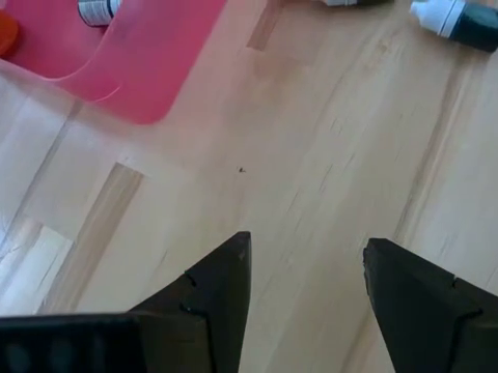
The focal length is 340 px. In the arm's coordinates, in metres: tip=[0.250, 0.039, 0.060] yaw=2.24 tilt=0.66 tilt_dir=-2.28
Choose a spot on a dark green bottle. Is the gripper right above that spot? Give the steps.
Dark green bottle: pixel (465, 21)
Spot straight below the gripper: (319, 264)
Offset right in the picture ≈ 0.076 m
Offset up in the picture ≈ 0.112 m
Picture right, in the arm's axes = (cos(yaw), sin(yaw)) = (cos(2.24), sin(2.24)) = (-0.620, 0.784)
Picture up, in the arm's axes = (-sin(yaw), cos(yaw)) = (-0.784, -0.620)
Move = offset right × picture right + offset up × picture up = 0.076 × (-0.620, 0.784) + 0.112 × (-0.784, -0.620) = (-0.135, -0.010) m
New position = tip + move = (0.250, 0.039) + (-0.135, -0.010) = (0.115, 0.029) m
Distance to move = √((-0.135)² + (-0.010)²) = 0.135 m
Lined up (within 0.02 m)? 0.135 ≥ 0.02, so no
